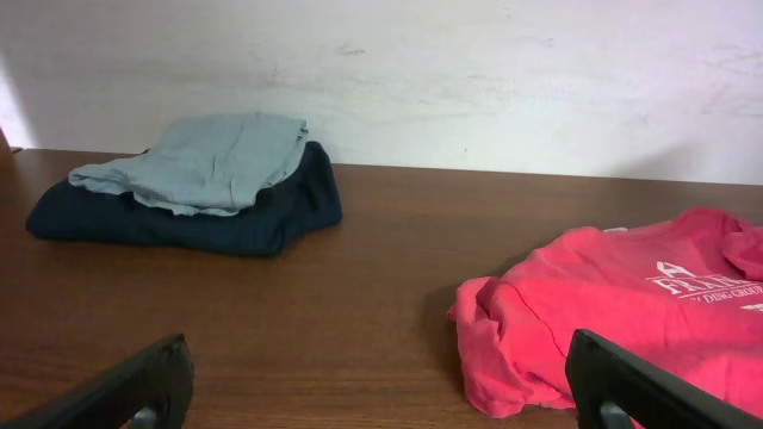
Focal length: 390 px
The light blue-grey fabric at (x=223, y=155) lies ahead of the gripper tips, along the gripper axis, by 34.8 cm.
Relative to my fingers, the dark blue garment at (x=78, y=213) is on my left.
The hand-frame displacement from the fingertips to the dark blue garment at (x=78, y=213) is 31.4 cm to the left, 10.1 cm down and 28.4 cm forward.
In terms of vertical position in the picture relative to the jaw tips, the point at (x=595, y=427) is further down.
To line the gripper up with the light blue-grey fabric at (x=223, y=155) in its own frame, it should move 17.8 cm to the left and 5.9 cm down.
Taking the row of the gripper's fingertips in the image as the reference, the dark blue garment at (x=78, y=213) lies above it.
